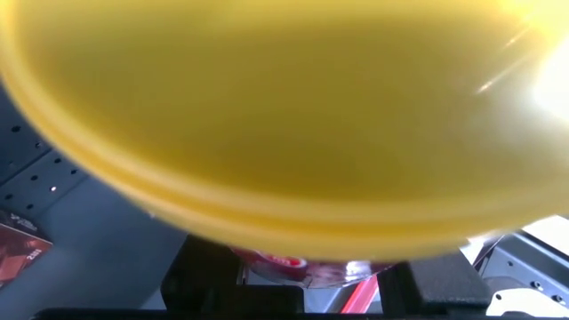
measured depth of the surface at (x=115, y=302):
25.9 centimeters
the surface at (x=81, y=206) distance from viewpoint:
30.9 centimeters
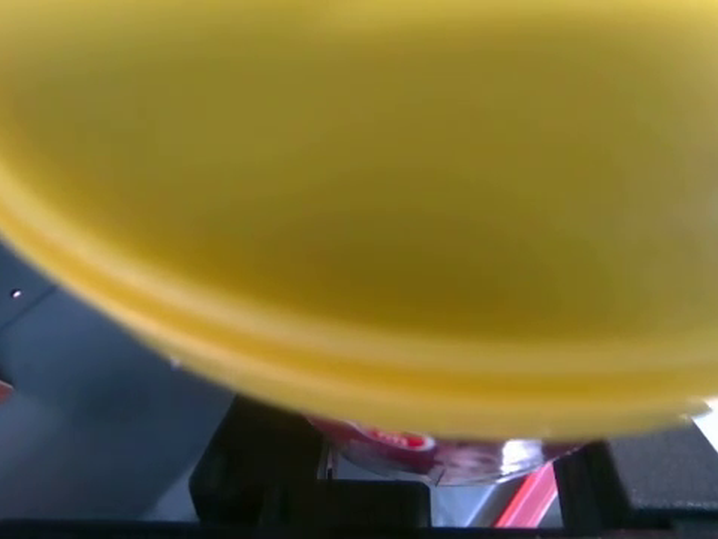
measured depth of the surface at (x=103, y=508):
26.6 centimeters
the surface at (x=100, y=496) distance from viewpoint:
26.9 centimeters
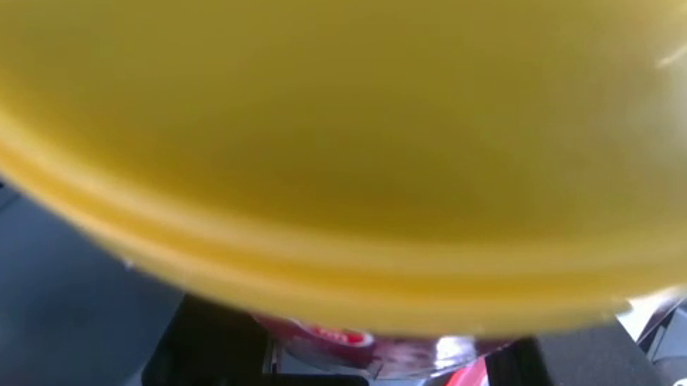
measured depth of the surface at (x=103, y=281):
29.3 centimeters
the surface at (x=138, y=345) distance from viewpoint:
27.3 centimeters
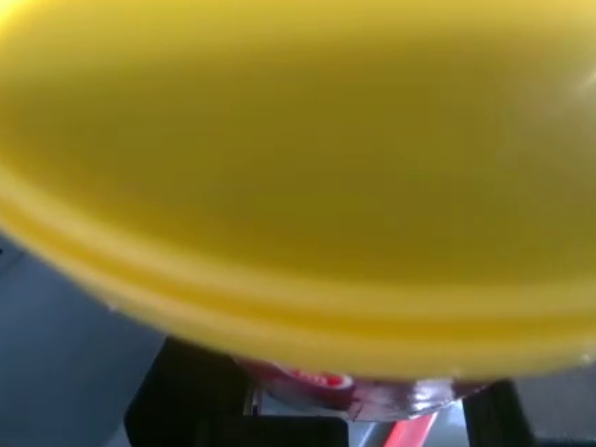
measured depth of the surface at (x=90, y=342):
31.8 centimeters
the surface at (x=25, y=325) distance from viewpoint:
32.9 centimeters
